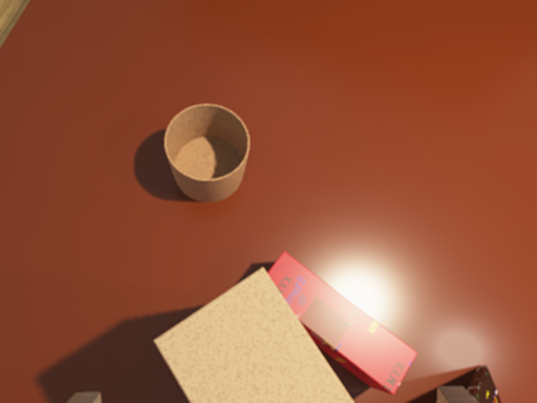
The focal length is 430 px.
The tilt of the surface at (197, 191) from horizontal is 88 deg.
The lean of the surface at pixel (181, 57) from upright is 90 deg.
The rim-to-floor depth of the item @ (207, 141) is 2.6 inches.
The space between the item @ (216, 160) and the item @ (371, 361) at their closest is 3.4 inches.
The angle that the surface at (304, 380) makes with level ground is 0 deg.
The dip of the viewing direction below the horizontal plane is 71 deg.
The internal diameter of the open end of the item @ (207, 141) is 3.1 inches.
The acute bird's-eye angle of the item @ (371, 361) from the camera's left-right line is 37 deg.
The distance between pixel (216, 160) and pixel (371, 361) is 10.3 inches.
